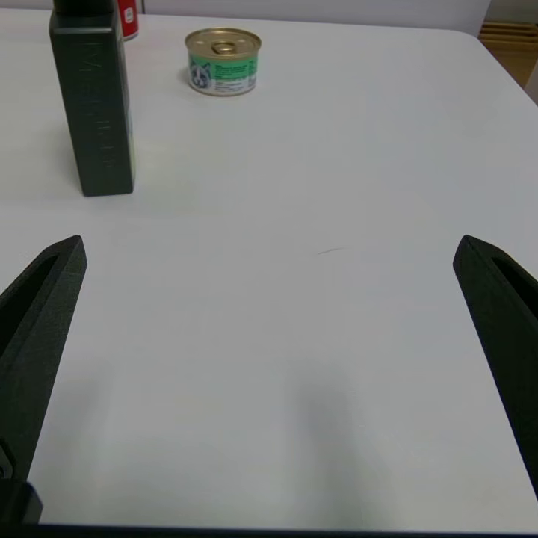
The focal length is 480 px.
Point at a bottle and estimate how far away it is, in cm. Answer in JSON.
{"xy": [98, 137], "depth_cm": 28.8}
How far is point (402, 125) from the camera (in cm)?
39.5
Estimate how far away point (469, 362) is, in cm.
22.6
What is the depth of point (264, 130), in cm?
38.3
